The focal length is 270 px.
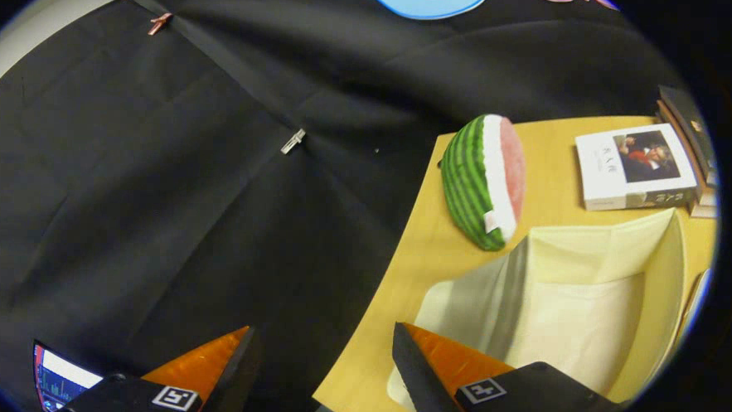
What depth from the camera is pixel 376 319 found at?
0.490 metres

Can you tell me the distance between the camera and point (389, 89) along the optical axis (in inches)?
28.96

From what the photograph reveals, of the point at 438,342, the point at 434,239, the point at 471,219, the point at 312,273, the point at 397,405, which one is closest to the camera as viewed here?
the point at 438,342

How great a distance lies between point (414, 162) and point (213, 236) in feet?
2.385

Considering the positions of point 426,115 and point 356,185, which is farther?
point 356,185

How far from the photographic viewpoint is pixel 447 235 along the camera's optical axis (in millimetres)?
547

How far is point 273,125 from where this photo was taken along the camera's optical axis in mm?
873

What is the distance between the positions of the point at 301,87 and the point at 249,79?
0.186 meters

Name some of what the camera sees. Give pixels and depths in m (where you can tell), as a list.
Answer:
- black cloth wall (138,185): 0.554 m
- book (635,167)
- watermelon cushion (483,180): 0.434 m
- table (419,260): 0.550 m
- box (585,301)

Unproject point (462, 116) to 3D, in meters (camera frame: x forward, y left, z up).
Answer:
(0.730, -0.290, 0.301)

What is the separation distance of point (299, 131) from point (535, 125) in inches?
30.13

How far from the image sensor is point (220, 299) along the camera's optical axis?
0.671 metres

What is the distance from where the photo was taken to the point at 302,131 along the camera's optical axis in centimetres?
93.5

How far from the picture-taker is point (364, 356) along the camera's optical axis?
0.426 m

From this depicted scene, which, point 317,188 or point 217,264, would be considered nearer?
point 217,264

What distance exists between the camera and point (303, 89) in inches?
31.77

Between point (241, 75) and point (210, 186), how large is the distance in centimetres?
45.4

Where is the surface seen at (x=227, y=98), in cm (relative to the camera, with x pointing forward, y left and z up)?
(75.7, 44.4, 42.4)
